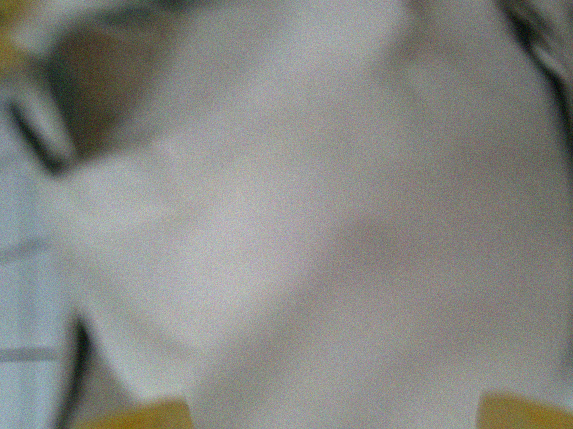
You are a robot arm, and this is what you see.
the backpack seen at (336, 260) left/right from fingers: Right 0.003 m.
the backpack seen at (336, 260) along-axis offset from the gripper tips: 0.104 m.
